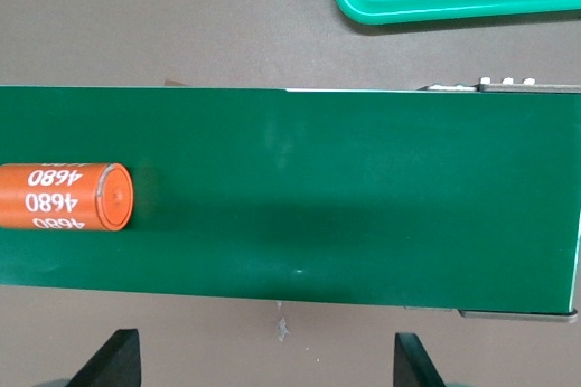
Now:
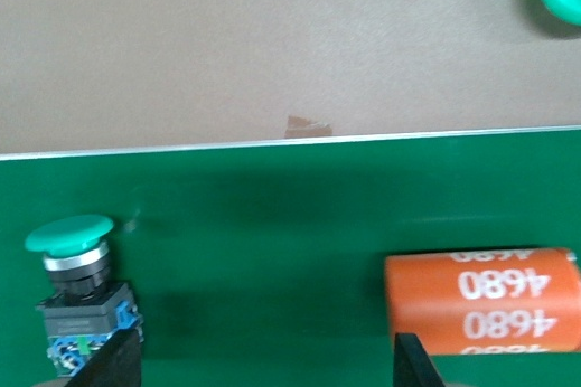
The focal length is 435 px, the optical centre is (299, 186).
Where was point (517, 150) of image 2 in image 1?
[287, 101]
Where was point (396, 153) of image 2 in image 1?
[208, 97]
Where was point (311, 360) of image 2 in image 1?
[147, 243]
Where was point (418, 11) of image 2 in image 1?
[262, 7]
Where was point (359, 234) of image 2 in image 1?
[182, 152]
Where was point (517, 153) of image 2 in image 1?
[287, 103]
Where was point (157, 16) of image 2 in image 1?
out of view
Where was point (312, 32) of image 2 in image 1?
[187, 17]
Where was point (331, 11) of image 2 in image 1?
[201, 3]
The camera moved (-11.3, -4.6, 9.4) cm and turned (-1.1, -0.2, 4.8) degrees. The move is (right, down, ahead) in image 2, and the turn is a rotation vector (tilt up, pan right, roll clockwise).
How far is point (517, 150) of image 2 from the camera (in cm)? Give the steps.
In image 1: (287, 101)
Lens distortion: small
Corrected for the turn = (287, 101) rotated by (1.1, 0.2, -4.8) degrees = (281, 94)
Parallax in x = 281 − 517 = -236 px
Pixels from centre = 281 − 299 = -18 px
Depth = (focal length × move right − pixels from centre × move ahead) ÷ parallax = (435 × (-11.3) − (-18) × 9.4) ÷ (-236) = (-4915.5 − (-169.2)) ÷ (-236) = -4746.3 ÷ (-236) = 20.1 cm
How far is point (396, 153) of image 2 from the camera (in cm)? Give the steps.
In image 1: (208, 97)
Lens distortion: small
Corrected for the turn = (208, 97) rotated by (1.1, 0.2, -4.8) degrees = (202, 96)
Parallax in x = 202 − 396 = -194 px
Pixels from centre = 202 − 299 = -97 px
Depth = (focal length × move right − pixels from centre × move ahead) ÷ parallax = (435 × (-11.3) − (-97) × 9.4) ÷ (-194) = (-4915.5 − (-911.8)) ÷ (-194) = -4003.7 ÷ (-194) = 20.6 cm
